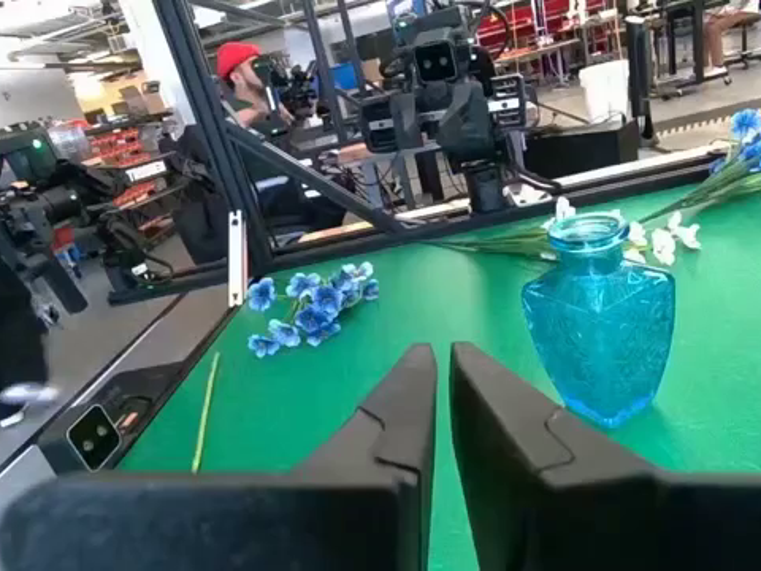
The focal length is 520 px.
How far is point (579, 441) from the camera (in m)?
0.065
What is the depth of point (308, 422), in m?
0.411
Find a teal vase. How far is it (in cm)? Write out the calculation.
Position in the image: (598, 303)
Edges: (522, 292), (669, 341)
Apparent size = √((669 - 522)² + (341 - 292)²) = 155 px
Real size ≈ 9.0 cm
Depth = focal length × real size / apparent size = 520 × 9.0 / 155 = 30.2 cm
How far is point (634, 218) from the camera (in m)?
0.645
